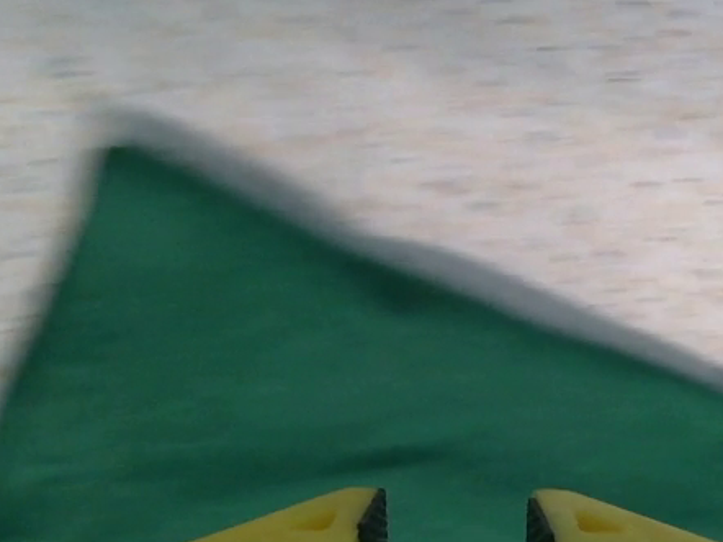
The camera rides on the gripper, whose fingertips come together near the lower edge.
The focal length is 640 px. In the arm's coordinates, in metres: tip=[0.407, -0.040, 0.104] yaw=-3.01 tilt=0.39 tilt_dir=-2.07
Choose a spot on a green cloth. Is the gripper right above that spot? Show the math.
Green cloth: at (224, 369)
Going straight down, the gripper lands at: (381, 358)
Gap right in the image: about -0.042 m
Gap up in the image: about 0.000 m
Image right, in the arm's axes = (cos(yaw), sin(yaw)) = (cos(-3.01), sin(-3.01)) = (-0.991, -0.131)
Image up, in the arm's axes = (-sin(yaw), cos(yaw)) = (0.131, -0.991)
Move = gap right * image right + gap up * image up = -0.042 * (-0.991, -0.131) + 0.000 * (0.131, -0.991) = (0.042, 0.006) m
Goal = tip + move = (0.407, -0.040) + (0.042, 0.006) = (0.449, -0.034) m
Length of the move = sqrt(0.042^2 + 0.006^2) = 0.042 m
Lined up (within 0.02 m)? 0.042 >= 0.02, so no
